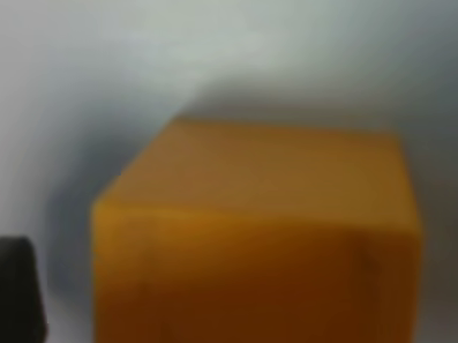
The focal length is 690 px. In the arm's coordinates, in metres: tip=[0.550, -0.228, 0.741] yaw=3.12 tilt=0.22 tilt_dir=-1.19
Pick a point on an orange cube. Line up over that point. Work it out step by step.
Orange cube: pixel (258, 233)
Going straight down, the gripper lands at: (293, 266)
Offset right in the picture ≈ -0.003 m
Offset up in the picture ≈ 0.018 m
Picture right, in the arm's axes = (cos(yaw), sin(yaw)) = (cos(3.12), sin(3.12)) = (-1.000, 0.022)
Picture up, in the arm's axes = (-sin(yaw), cos(yaw)) = (-0.022, -1.000)
Move = offset right · picture right + offset up · picture up = -0.003 · (-1.000, 0.022) + 0.018 · (-0.022, -1.000) = (0.003, -0.018) m
Target = tip + move = (0.550, -0.228) + (0.003, -0.018) = (0.553, -0.246) m
Distance to move = √(0.003² + (-0.018)²) = 0.018 m
Already lined up (within 0.02 m)? 0.018 < 0.02, so yes
